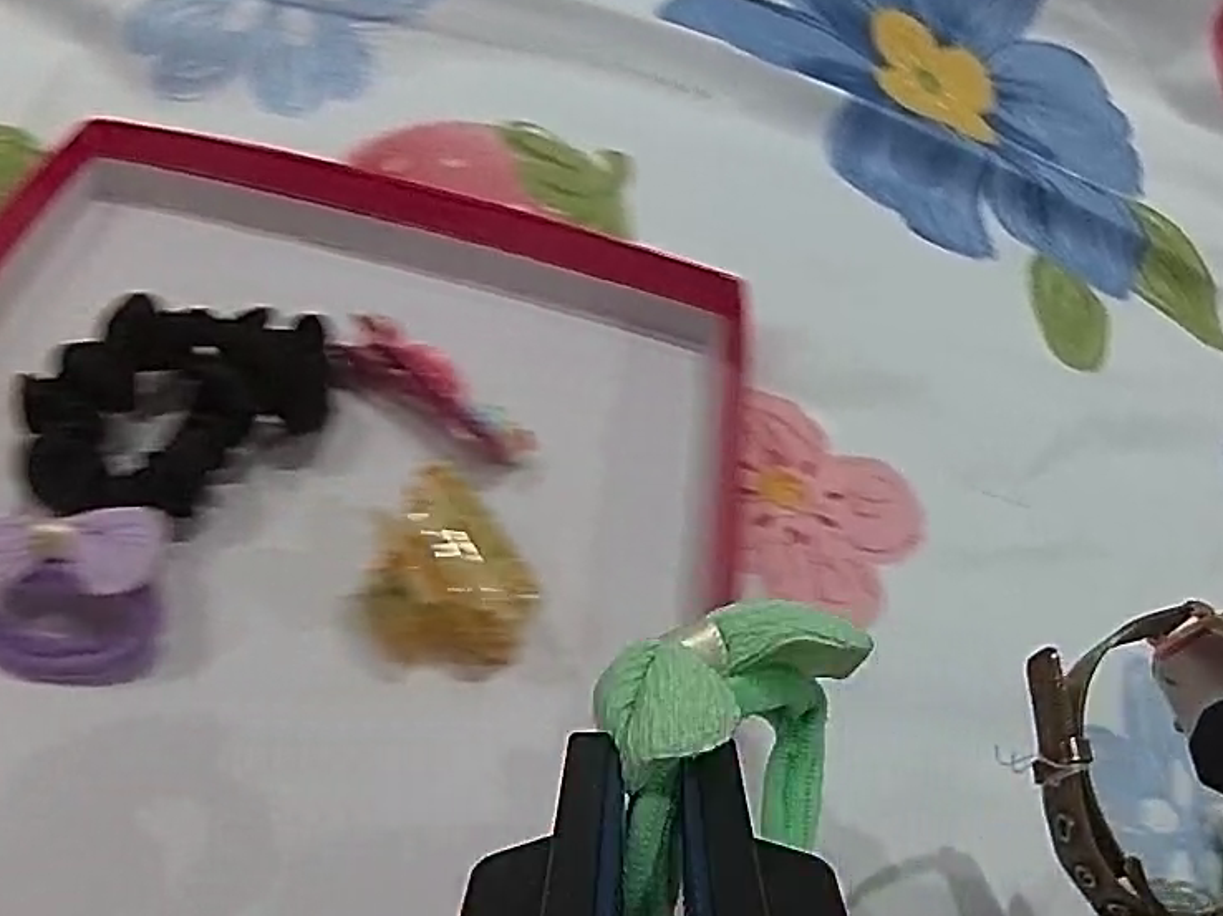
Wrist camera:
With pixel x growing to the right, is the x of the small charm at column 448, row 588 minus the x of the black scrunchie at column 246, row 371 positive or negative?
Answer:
positive
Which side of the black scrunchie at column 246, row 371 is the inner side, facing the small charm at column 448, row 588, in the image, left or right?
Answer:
right
